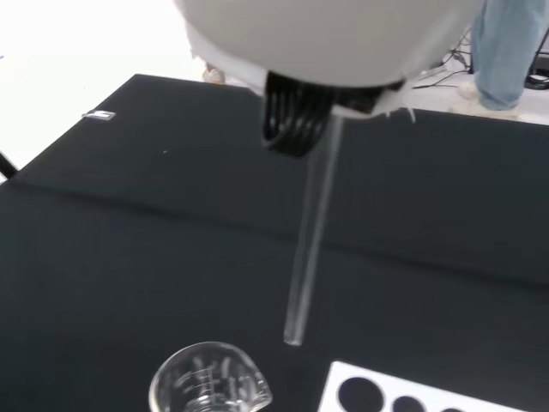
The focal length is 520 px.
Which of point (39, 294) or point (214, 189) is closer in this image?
point (39, 294)

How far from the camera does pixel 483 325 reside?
1.625 ft

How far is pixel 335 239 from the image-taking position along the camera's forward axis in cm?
58.8

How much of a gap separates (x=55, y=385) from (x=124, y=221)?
0.215 meters

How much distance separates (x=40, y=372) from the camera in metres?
0.459

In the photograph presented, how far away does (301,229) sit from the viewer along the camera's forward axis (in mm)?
600

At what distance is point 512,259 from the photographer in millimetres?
563

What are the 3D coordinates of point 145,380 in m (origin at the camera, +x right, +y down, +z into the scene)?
(-0.113, 0.149, 0.452)

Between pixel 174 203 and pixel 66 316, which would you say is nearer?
pixel 66 316

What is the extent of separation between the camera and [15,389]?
44.7cm

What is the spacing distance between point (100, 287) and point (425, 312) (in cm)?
32.3

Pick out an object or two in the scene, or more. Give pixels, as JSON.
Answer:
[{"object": "rod", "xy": [310, 240]}]

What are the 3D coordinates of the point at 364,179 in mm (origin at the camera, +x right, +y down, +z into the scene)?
(114, -35, 677)

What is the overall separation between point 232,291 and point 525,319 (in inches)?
11.13

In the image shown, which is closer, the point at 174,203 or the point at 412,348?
the point at 412,348

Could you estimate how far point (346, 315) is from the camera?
50.4 centimetres

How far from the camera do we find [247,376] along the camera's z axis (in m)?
0.356

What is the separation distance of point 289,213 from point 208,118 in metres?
0.257
